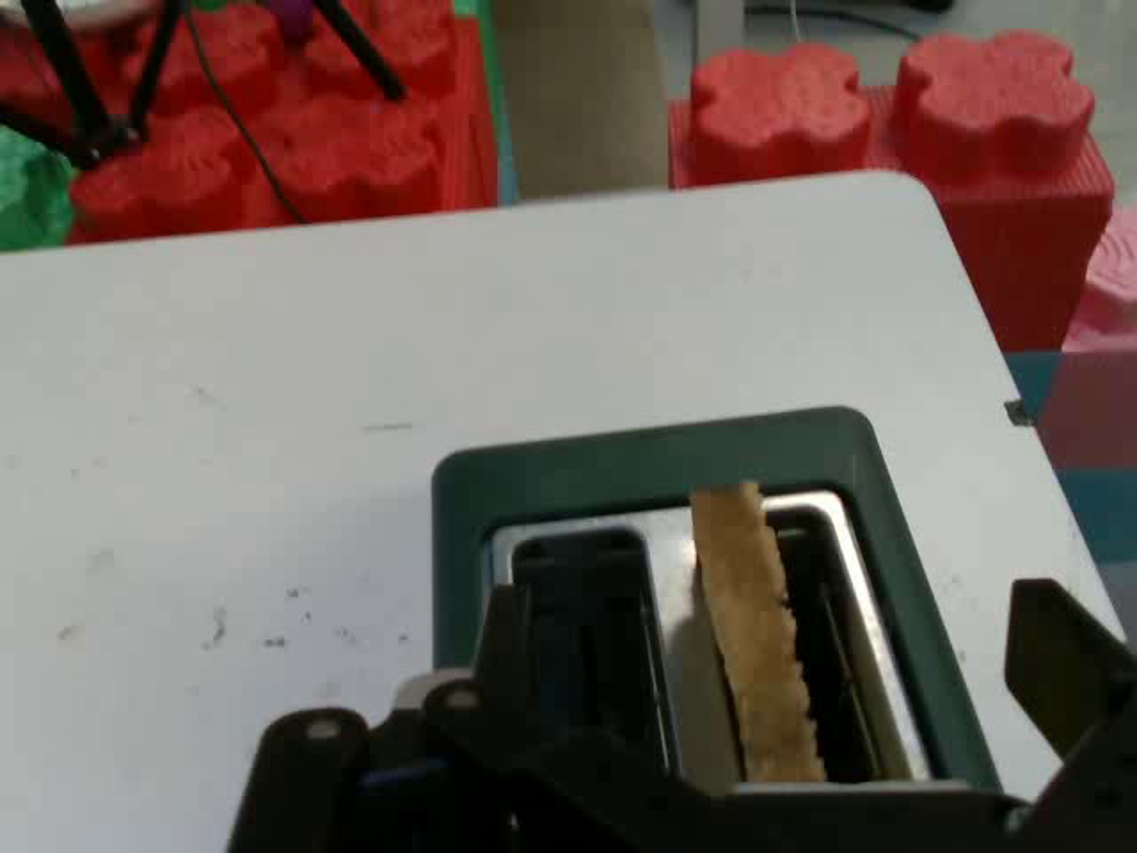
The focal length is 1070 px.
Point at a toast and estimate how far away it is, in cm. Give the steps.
Position in the image: (761, 642)
Edge pixels: (716, 645), (796, 628)
Size in the image = sqrt((796 - 716)^2 + (645 - 628)^2) = 82 px
True size: about 1.6 cm
Distance = focal length * true size / size in the image = 1070 * 1.6 / 82 = 20.9 cm
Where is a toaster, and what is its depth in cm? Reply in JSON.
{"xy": [533, 484], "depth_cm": 30.2}
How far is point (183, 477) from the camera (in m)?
0.541
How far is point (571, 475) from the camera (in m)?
0.302
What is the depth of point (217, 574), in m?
0.499
